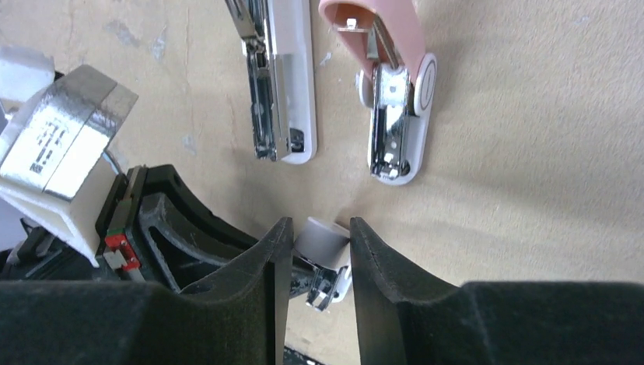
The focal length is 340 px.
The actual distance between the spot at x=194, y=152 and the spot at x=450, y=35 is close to 20 cm.
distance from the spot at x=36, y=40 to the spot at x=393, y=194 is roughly 36 cm
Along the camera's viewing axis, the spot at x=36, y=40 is 32 cm out.
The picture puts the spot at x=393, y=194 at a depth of 19 cm.
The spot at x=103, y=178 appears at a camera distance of 16 cm.
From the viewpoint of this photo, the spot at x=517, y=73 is 14 cm away.
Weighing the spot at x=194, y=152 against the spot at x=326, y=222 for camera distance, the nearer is the spot at x=326, y=222.
